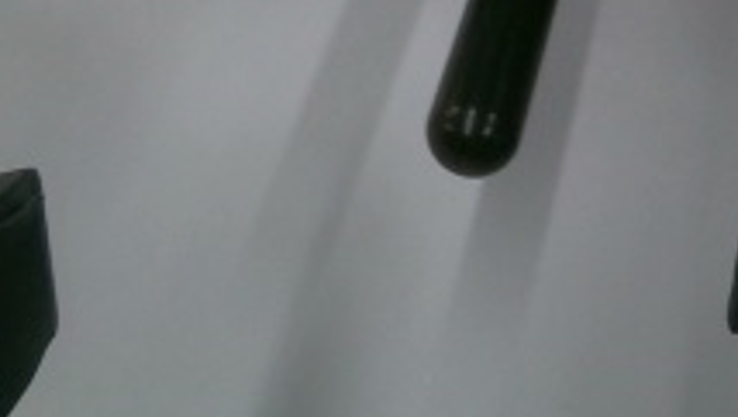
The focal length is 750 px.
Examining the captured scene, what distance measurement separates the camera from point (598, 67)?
0.198 m

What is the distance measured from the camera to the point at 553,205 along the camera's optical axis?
0.609 ft

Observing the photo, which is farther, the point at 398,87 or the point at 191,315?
the point at 398,87

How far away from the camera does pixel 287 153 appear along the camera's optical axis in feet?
0.622

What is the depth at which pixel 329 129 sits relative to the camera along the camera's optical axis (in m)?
0.192

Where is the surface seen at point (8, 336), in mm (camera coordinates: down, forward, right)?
(14, 81, -40)

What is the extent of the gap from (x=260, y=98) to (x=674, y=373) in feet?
0.387

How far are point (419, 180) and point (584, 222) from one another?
0.133 feet

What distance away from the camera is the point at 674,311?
17.7 cm

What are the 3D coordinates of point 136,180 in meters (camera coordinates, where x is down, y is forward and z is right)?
(-0.007, 0.187, -0.059)

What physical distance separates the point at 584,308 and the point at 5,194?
13.3cm

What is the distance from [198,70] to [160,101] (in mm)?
13

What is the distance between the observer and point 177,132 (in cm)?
19.1

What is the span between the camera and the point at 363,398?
0.170 metres

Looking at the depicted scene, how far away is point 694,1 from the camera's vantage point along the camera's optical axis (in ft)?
0.672

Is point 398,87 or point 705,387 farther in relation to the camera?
point 398,87

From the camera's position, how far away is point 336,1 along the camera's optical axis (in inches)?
8.06

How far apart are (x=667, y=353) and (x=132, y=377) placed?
0.120 m

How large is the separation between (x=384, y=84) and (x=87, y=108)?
7.9cm

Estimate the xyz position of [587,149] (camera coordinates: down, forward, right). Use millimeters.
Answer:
(-15, 190, 54)
